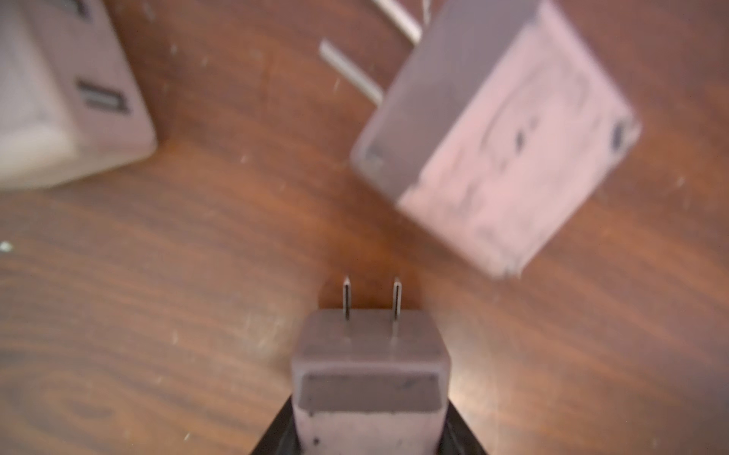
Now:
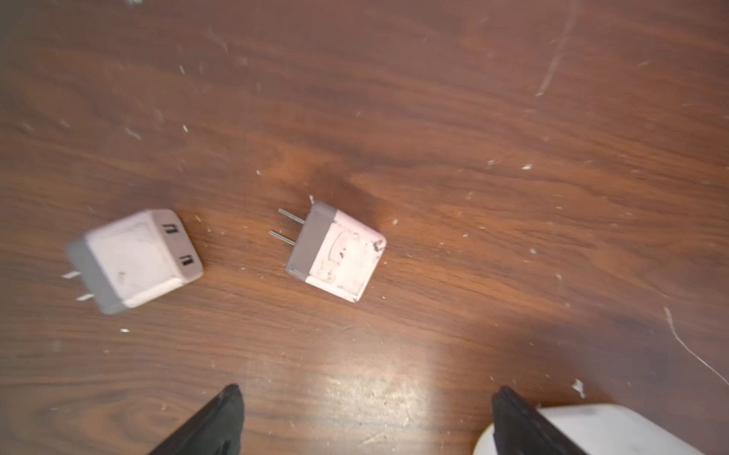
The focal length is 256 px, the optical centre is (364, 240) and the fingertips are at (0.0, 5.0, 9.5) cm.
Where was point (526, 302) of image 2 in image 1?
out of view
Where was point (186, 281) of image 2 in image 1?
[96, 151]
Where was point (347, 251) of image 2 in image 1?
[537, 133]
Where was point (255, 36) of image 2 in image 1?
out of view
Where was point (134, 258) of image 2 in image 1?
out of view
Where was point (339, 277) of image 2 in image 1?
[491, 206]
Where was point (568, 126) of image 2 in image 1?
out of view
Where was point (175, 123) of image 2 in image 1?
out of view
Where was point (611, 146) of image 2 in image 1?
out of view
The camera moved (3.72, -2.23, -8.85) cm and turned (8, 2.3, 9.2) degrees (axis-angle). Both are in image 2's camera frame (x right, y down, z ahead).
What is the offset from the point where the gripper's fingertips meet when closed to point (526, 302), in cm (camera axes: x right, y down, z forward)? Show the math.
Same point in image 1: out of view, so can't triangulate
Depth ≈ 18.4 cm
Right of the camera ≈ 11.7 cm
Down from the camera ≈ 4.1 cm
From the fingertips = (right, down, depth) - fingertips = (11.7, 4.1, 18.4) - (0.0, 5.0, 9.5) = (11.7, -0.9, 8.9) cm
Is that point where the fingertips would close? no
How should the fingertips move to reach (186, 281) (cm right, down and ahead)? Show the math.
Same point in image 1: (96, 151)
Lens distortion: small
Without the rotation = (96, 151) rotated by (-8, -2.3, -9.2) degrees = (73, 231)
Disparity in x = 73 - 186 = -113 px
Pixels from centre = 73 - 364 = -291 px
Depth = (focal length · move right - pixels from centre · move ahead) / disparity = (256 · 3.72 - (-291) · (-8.85)) / (-113) = (952.32 - 2575.35) / (-113) = -1623.03 / (-113) = 14.4 cm
Right of the camera ≈ -10.0 cm
Down from the camera ≈ 2.1 cm
From the fingertips = (right, down, depth) - fingertips = (-10.0, 2.1, 14.4) - (0.0, 5.0, 9.5) = (-10.0, -2.9, 4.9) cm
Is that point where the fingertips would close? no
